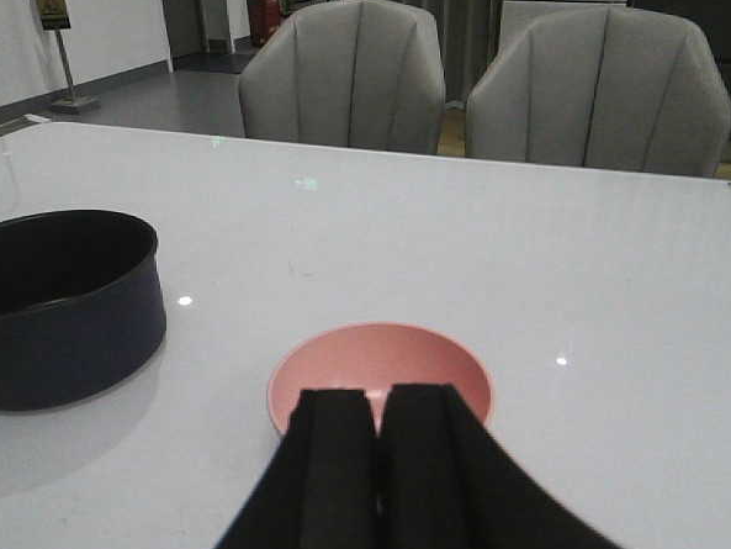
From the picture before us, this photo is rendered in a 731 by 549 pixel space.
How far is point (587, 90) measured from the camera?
1.24m

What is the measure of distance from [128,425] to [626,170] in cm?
109.6

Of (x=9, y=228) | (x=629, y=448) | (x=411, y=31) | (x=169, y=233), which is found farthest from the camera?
(x=411, y=31)

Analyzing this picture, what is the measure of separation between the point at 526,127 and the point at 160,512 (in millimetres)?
1096

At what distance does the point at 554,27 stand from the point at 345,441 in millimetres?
1291

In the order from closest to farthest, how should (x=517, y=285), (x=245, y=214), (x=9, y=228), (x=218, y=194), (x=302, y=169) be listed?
1. (x=9, y=228)
2. (x=517, y=285)
3. (x=245, y=214)
4. (x=218, y=194)
5. (x=302, y=169)

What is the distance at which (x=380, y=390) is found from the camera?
1.410ft

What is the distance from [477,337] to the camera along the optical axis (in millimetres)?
509

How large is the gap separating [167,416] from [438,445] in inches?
14.45

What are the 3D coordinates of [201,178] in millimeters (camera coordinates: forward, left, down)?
(845, 228, -134)

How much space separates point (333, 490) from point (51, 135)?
110.6 centimetres

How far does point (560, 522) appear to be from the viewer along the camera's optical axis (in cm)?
7.9

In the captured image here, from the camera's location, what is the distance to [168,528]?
0.35 m

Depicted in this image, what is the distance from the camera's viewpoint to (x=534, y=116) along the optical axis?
1.25 metres

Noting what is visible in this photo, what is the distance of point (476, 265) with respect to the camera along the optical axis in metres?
0.62

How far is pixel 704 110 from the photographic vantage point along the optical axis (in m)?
1.08

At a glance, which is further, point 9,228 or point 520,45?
point 520,45

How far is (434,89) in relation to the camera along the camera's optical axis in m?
1.25

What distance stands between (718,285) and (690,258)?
0.05m

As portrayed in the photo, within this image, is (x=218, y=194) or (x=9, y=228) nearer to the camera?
(x=9, y=228)

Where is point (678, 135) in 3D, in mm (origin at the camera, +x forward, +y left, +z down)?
(1130, -579, -258)

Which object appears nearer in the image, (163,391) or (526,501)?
(526,501)

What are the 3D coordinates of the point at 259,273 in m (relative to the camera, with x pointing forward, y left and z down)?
(0.605, 0.106, -0.001)
